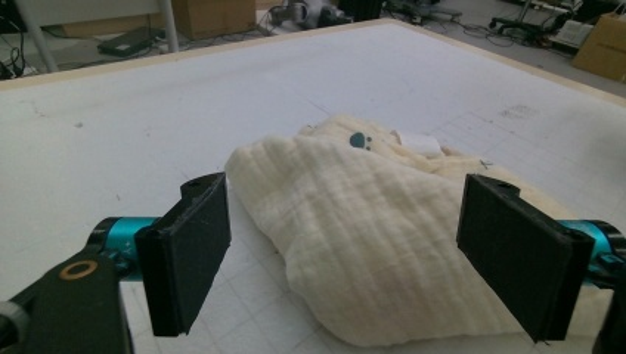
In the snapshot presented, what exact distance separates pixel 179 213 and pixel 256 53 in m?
0.380

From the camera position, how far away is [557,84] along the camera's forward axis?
0.440 metres

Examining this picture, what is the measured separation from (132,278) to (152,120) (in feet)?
0.766

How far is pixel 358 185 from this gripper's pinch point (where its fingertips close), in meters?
0.039

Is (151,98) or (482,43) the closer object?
(151,98)

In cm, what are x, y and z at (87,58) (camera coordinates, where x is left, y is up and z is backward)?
(130.1, 68.4, -184.0)

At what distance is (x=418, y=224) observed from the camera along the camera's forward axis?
0.452 ft

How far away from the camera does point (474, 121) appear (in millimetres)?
332

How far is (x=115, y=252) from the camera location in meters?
0.073

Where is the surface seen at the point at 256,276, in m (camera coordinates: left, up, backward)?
(0.030, -0.054, -0.170)

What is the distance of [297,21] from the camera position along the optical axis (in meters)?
2.365

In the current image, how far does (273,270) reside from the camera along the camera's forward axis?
174mm

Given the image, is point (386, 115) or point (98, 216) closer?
point (98, 216)

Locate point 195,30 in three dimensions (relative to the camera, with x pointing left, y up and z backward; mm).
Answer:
(784, 984, -2145)

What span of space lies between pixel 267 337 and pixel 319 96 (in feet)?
0.814

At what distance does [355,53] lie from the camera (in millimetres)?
450

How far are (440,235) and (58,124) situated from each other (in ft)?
0.965

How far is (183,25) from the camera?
2173 mm

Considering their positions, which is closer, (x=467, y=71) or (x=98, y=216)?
(x=98, y=216)

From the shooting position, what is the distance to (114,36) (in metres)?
2.075

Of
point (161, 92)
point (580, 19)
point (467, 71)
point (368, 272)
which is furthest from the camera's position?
point (580, 19)

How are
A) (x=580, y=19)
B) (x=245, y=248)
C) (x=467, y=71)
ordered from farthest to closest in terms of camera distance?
1. (x=580, y=19)
2. (x=467, y=71)
3. (x=245, y=248)

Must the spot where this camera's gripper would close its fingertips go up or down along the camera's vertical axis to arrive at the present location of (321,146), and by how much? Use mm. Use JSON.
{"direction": "up", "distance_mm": 21}

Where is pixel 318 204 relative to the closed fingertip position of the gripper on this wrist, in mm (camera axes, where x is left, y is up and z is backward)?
(8, -7, -37)

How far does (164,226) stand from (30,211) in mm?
184

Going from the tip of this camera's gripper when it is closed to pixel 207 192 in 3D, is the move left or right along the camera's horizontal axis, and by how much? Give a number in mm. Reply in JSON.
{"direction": "left", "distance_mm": 38}

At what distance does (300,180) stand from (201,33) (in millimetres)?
2362
